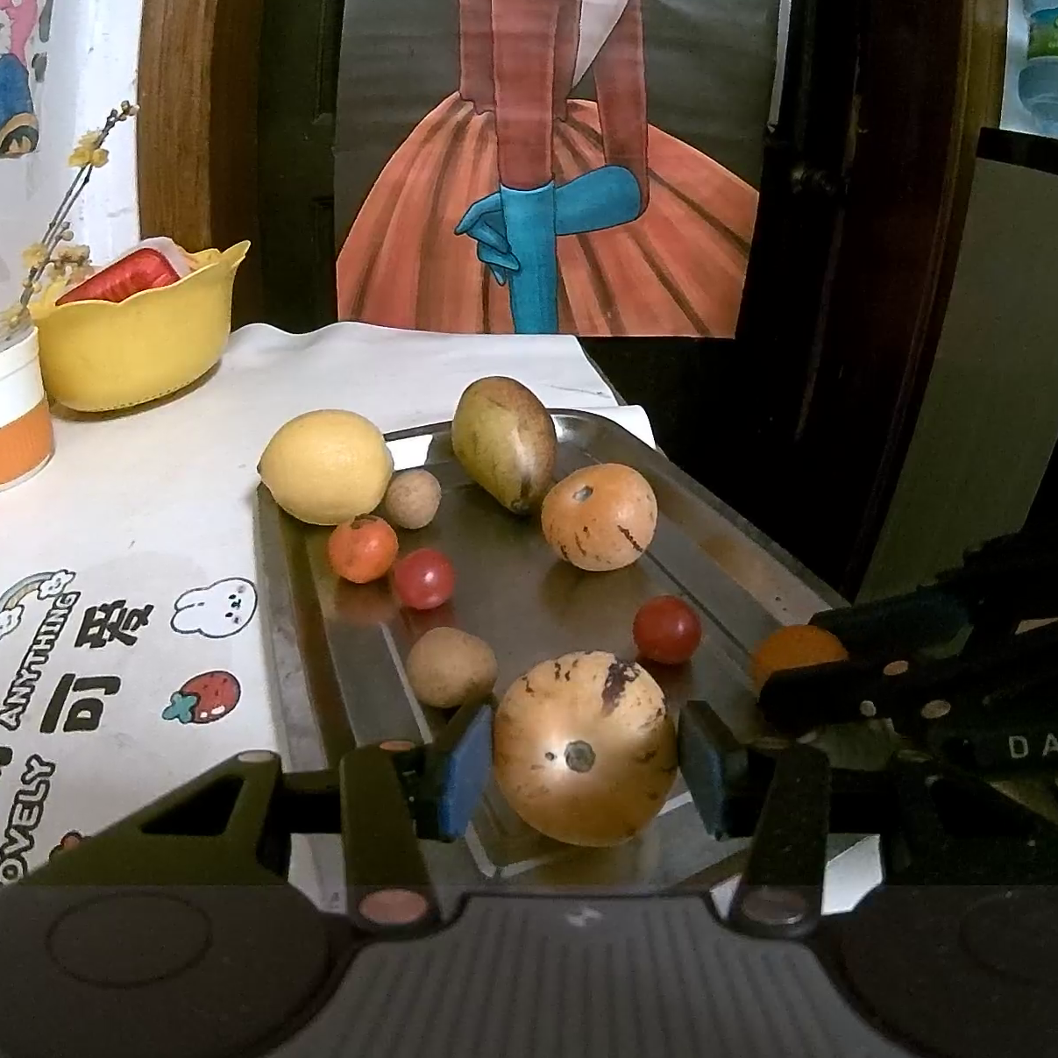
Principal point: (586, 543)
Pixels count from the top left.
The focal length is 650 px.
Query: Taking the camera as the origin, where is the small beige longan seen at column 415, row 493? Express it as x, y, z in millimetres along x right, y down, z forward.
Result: (-77, -31, 288)
